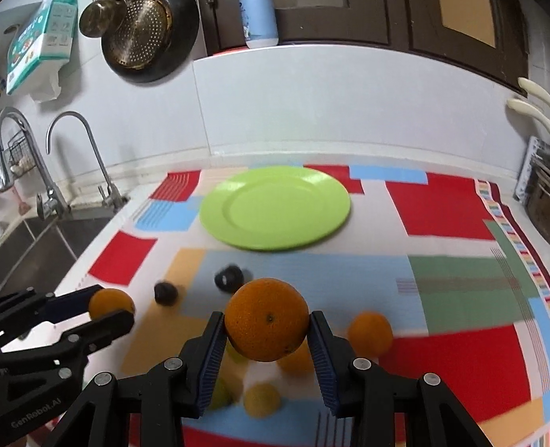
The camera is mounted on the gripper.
Operator: Give me the direct distance from the yellow round fruit at (262, 399) to the smaller smooth orange fruit at (110, 301). Reply in plain English.
Robot: The actual distance between the yellow round fruit at (262, 399) and the smaller smooth orange fruit at (110, 301) is close to 129 mm.
Operator: Which of pixel (191, 291) and pixel (373, 175) is at the greater distance from the camera? Reply in plain English.
Robot: Looking at pixel (191, 291) and pixel (373, 175), the one further back is pixel (373, 175).
Operator: Tell me the distance from the viewpoint to the patchwork-coloured cloth at (441, 213). Reply in plain English.
Robot: The range from the camera to the patchwork-coloured cloth at (441, 213) is 328 mm.
Operator: What depth would a depth sensor at the camera report for the flat lime-green plate at (274, 208)? Reply in plain English.
Robot: The flat lime-green plate at (274, 208) sits 362 mm from the camera.
Operator: Of the two, the yellow round fruit at (262, 399) and pixel (348, 280), which is closest to the camera? Reply in plain English.
Robot: Of the yellow round fruit at (262, 399) and pixel (348, 280), the one in front from the camera's view is the yellow round fruit at (262, 399).
Operator: From the camera, how far is pixel (293, 245)? Reply in plain English.
Robot: From the viewpoint of this photo, pixel (293, 245) is 271 mm away.
